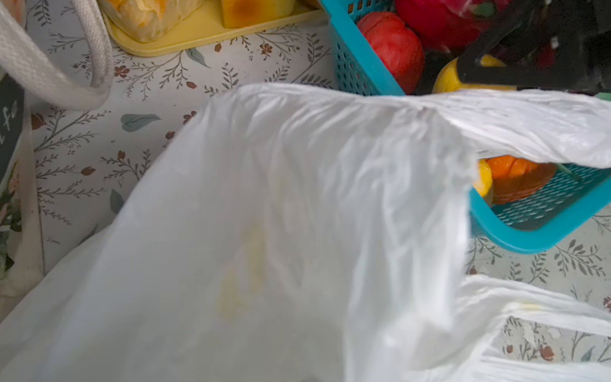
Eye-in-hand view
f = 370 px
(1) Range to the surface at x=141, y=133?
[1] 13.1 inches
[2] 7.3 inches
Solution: [1]
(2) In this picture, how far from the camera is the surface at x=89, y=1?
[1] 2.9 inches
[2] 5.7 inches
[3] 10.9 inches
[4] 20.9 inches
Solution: [3]
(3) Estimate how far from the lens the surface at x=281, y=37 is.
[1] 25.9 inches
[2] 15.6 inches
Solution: [2]
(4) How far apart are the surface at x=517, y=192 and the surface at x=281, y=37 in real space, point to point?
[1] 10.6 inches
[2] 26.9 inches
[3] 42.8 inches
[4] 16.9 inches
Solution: [1]
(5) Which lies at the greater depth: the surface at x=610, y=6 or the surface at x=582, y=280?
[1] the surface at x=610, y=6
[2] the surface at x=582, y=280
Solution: [2]
